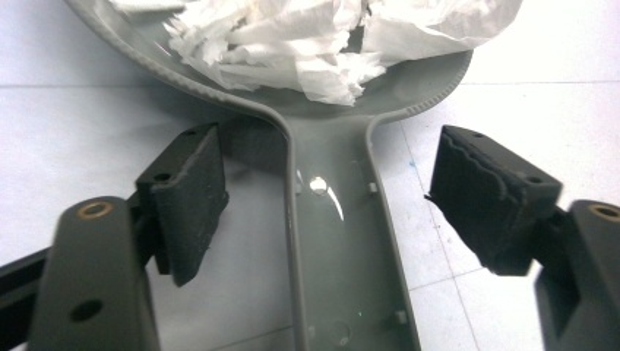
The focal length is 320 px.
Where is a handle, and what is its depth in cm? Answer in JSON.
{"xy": [354, 316], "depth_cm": 7.7}
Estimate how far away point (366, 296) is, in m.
0.079
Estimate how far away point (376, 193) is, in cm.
9.2
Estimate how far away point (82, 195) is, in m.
0.099
